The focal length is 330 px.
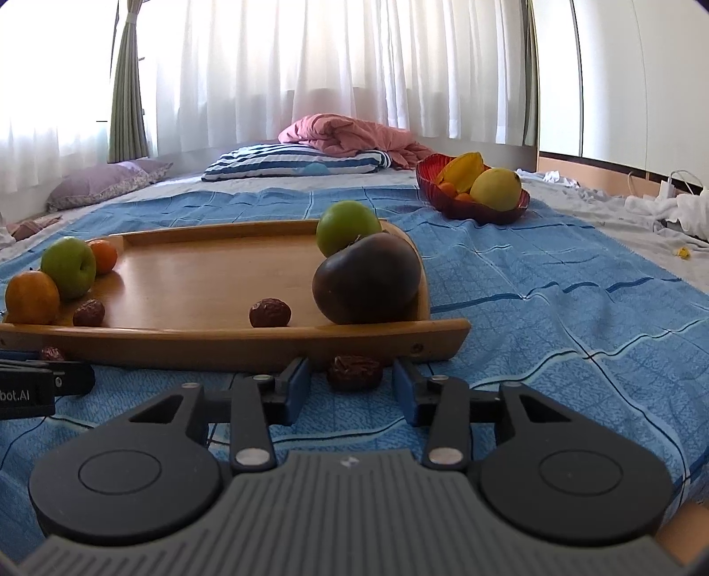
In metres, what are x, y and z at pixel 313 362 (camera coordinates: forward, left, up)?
(0.173, 0.019, -0.042)

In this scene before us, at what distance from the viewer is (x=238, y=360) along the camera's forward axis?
0.556ft

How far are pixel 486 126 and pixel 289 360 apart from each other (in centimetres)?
188.7

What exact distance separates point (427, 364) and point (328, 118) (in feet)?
3.763

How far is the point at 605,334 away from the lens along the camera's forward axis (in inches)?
7.32

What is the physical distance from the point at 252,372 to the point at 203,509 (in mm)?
136

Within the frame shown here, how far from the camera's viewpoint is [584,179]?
1.140 m

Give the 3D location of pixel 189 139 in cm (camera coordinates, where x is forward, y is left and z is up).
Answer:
(156.6, 89.0, 79.7)

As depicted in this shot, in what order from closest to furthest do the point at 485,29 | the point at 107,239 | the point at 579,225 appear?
1. the point at 107,239
2. the point at 579,225
3. the point at 485,29

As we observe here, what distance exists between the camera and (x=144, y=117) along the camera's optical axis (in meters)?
1.451

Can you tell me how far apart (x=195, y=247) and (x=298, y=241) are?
0.408 feet

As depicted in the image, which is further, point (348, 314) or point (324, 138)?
point (324, 138)

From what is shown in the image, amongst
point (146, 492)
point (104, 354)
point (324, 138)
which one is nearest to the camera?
point (146, 492)

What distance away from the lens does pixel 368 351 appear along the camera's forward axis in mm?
174

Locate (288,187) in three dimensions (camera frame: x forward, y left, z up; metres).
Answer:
(0.875, 0.169, 0.261)

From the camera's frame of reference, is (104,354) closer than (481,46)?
Yes

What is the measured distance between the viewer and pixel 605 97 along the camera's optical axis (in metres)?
0.877

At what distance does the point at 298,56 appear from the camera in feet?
4.681

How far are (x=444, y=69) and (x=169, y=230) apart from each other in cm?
172.9

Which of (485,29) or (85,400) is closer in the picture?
(85,400)

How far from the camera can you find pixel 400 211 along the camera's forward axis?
527 millimetres

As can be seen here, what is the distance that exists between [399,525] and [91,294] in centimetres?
32.5

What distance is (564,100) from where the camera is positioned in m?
1.154
